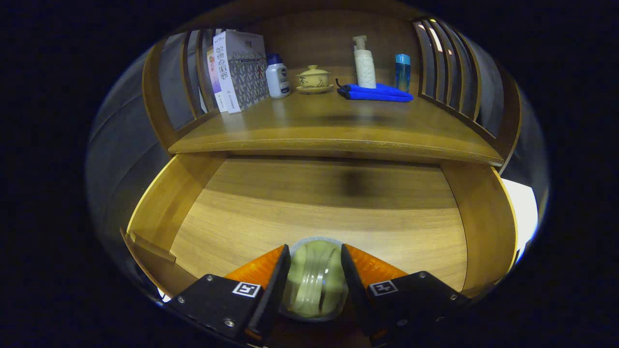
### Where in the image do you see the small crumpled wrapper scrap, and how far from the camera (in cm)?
No small crumpled wrapper scrap visible.

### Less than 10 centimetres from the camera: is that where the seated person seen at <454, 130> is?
Seated person not found.

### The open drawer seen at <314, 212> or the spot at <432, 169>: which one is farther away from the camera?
spot at <432, 169>

